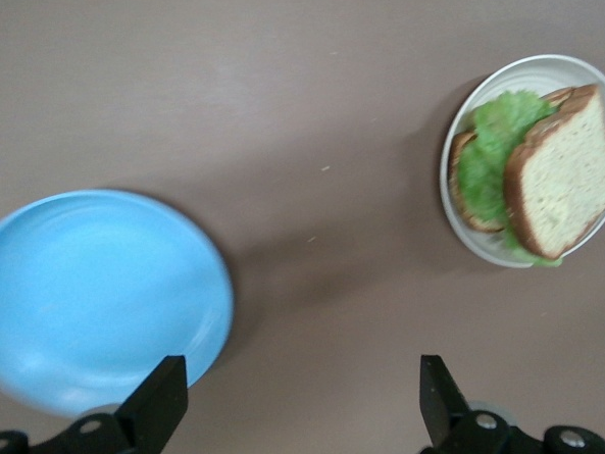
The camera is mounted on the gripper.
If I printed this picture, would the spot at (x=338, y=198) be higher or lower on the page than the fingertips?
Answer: Higher.
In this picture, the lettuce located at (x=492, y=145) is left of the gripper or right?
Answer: Right.
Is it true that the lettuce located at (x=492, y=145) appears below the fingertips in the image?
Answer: No.
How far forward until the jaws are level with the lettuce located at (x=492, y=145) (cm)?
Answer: 17.9 cm.
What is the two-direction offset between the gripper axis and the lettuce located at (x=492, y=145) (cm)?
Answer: Right 14.7 cm / up 10.5 cm.
